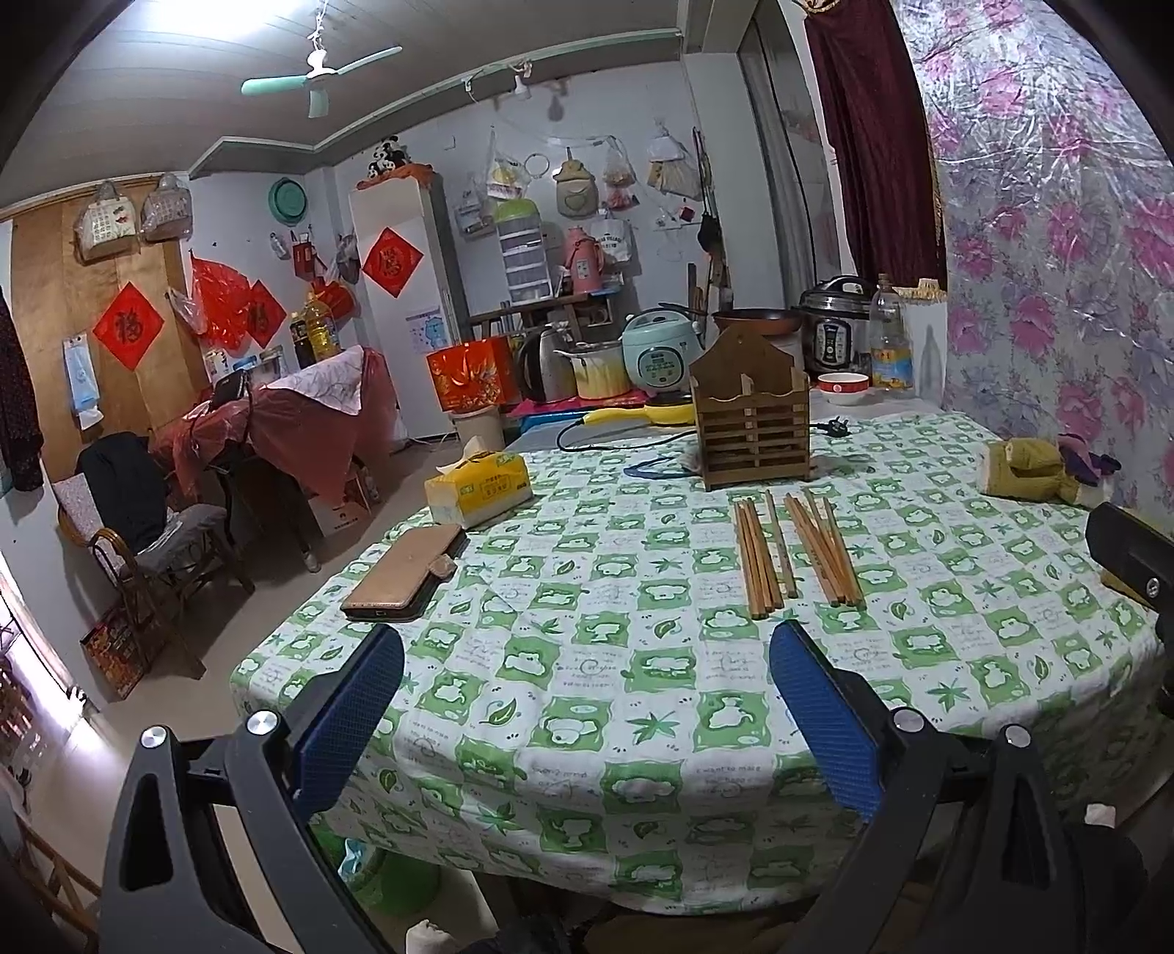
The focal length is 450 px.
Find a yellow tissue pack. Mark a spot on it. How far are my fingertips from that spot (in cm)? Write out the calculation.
Where the fingertips would meet: at (588, 618), depth ~ 13.1 cm
Yellow tissue pack: at (483, 485), depth ~ 56.2 cm
Ahead = object depth - fingertip depth = 56.2 - 13.1 = 43.1 cm
Right of the fingertips ~ -13.4 cm
Down from the fingertips ~ -5.4 cm
Distance = sqrt(ahead**2 + right**2 + down**2) = sqrt(43.1**2 + (-13.4)**2 + (-5.4)**2) = 45.5 cm
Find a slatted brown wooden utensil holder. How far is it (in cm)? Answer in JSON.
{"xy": [752, 398], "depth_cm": 51.0}
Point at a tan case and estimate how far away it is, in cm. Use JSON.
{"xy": [397, 588], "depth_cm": 40.6}
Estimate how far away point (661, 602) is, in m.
0.360
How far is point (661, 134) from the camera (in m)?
1.963
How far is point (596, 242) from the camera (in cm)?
212.1
